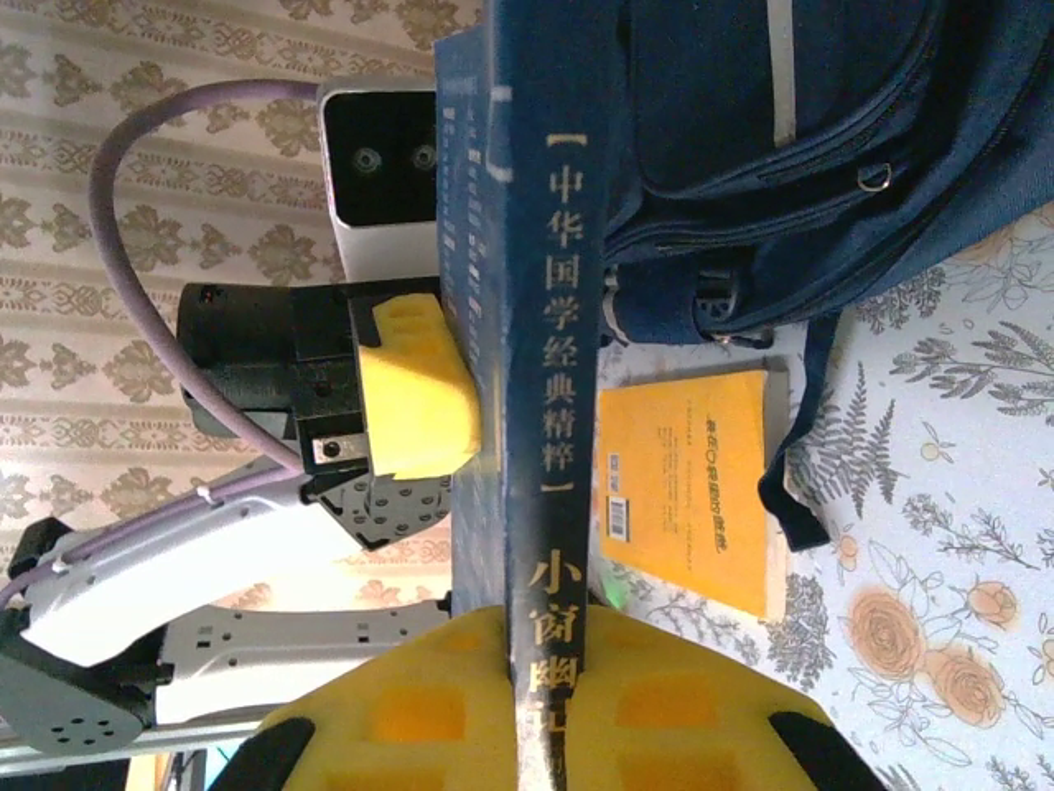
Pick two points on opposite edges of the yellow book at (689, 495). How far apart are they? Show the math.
Actual size ≈ 14.3 cm
Endpoints: (689, 590), (691, 375)
Size in the image = √((691 − 689)² + (590 − 375)²) = 215 px
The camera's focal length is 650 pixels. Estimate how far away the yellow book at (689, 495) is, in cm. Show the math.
Depth = focal length × actual size / size in the image = 650 × 14.3 / 215 = 43.2 cm
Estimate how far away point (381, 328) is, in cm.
17.3
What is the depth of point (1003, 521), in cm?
25.4
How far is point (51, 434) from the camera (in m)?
0.67
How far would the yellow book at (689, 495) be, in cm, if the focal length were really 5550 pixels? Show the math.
Depth = focal length × actual size / size in the image = 5550 × 14.3 / 215 = 369.1 cm
